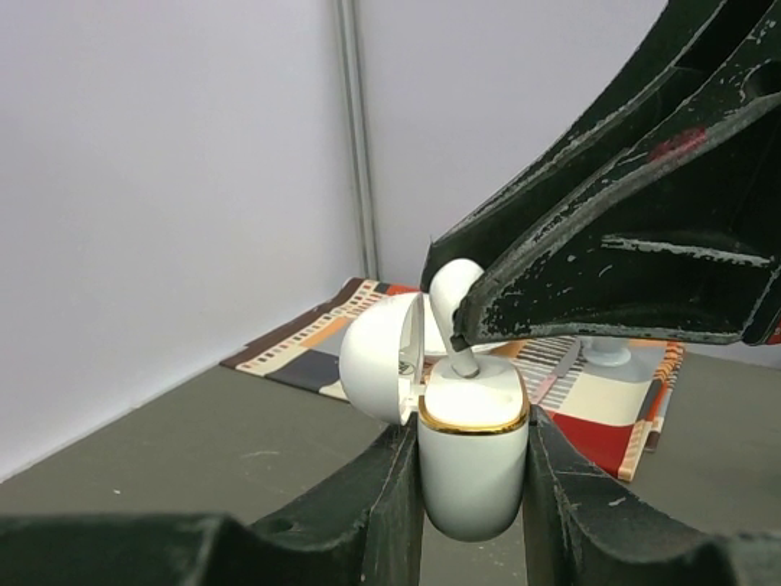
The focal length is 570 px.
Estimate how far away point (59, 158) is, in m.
0.579
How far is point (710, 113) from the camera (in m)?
0.118
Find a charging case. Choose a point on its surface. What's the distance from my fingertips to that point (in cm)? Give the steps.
Where the fingertips would meet: at (473, 420), depth ~ 14.9 cm
Charging case: at (472, 419), depth ~ 10.9 cm
Ahead = object depth - fingertip depth = 10.9 - 14.9 = -4.0 cm
Right of the fingertips ~ 0.0 cm
Down from the fingertips ~ -0.5 cm
Distance = sqrt(ahead**2 + right**2 + down**2) = sqrt((-4.0)**2 + 0.0**2 + (-0.5)**2) = 4.0 cm
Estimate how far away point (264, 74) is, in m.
0.780
